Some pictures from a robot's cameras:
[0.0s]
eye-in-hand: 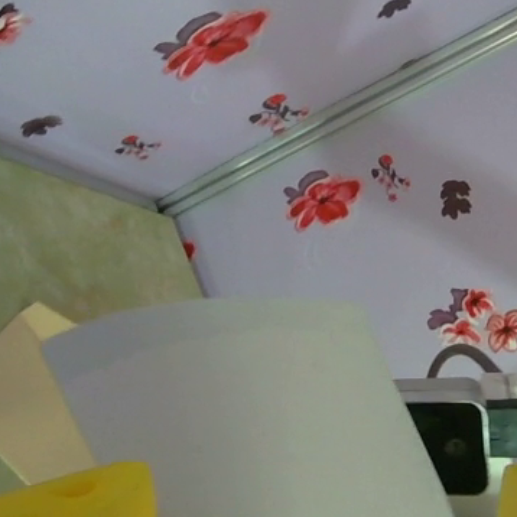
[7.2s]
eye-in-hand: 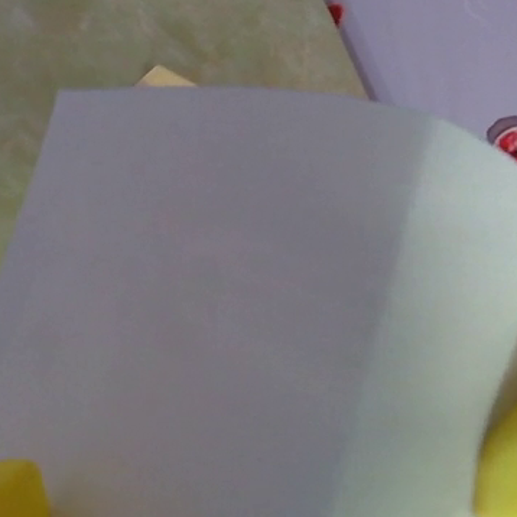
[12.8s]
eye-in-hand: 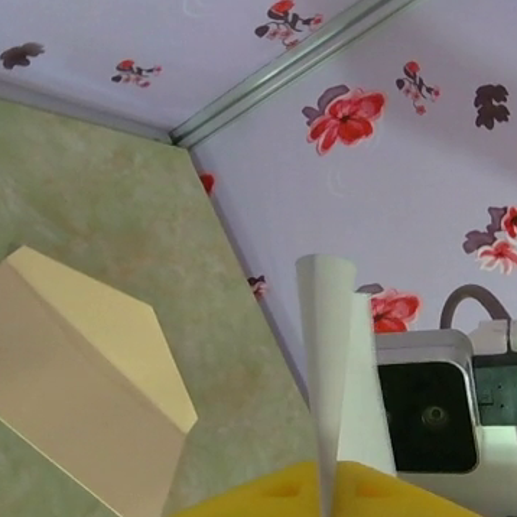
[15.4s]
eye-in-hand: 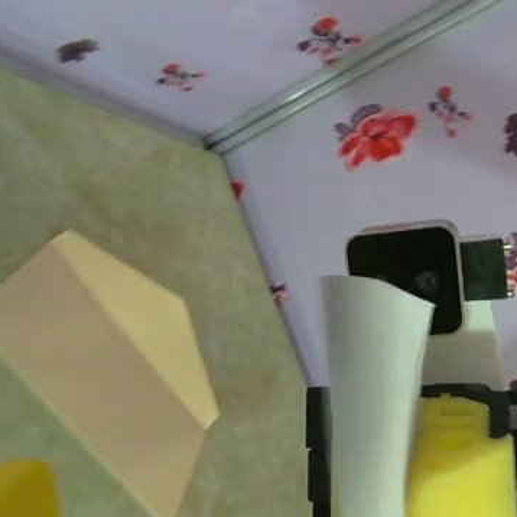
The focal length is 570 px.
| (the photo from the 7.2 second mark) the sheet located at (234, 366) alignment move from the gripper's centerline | Left: 14 mm; up: 19 mm |
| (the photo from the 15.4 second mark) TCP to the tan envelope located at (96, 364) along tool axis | 280 mm |
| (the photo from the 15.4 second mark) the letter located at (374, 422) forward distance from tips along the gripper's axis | 26 mm |
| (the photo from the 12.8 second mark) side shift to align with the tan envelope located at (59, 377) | Left: 205 mm |
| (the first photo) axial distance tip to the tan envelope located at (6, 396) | 244 mm |
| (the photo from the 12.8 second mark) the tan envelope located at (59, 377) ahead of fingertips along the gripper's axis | 267 mm |
